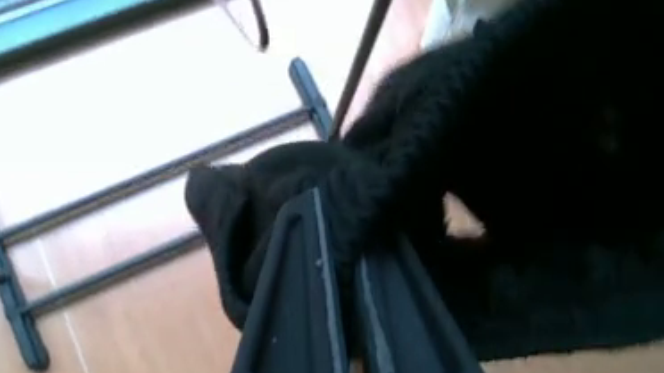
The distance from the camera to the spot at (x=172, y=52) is 132 centimeters.
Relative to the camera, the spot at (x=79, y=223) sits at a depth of 118 centimeters.
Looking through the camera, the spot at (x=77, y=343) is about 112 centimeters away.
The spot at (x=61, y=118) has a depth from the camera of 124 centimeters.
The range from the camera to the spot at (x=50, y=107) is 124 centimeters.
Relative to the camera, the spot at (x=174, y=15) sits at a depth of 134 centimeters.
